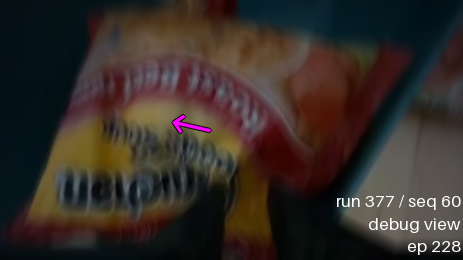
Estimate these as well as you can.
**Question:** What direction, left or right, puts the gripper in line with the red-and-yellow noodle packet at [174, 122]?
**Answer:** left

